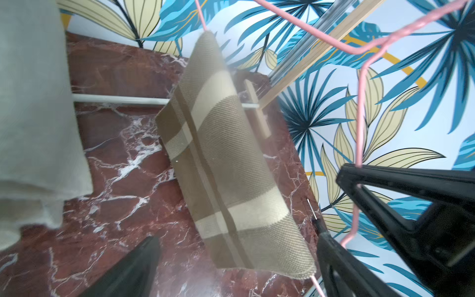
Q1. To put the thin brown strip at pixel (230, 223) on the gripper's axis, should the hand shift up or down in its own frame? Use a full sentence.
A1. For pointing at the thin brown strip at pixel (230, 223), the required vertical shift in the gripper's own frame is down.

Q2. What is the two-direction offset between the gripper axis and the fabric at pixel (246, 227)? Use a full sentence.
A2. In the tool frame, pointing the fingers straight at the fabric at pixel (246, 227) calls for a shift of 1 centimetre right and 9 centimetres down.

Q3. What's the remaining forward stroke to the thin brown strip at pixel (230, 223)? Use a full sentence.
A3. In the gripper's forward direction, the gap from the tips to the thin brown strip at pixel (230, 223) measures 11 centimetres.

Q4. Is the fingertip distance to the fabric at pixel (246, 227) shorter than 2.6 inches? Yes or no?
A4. No.

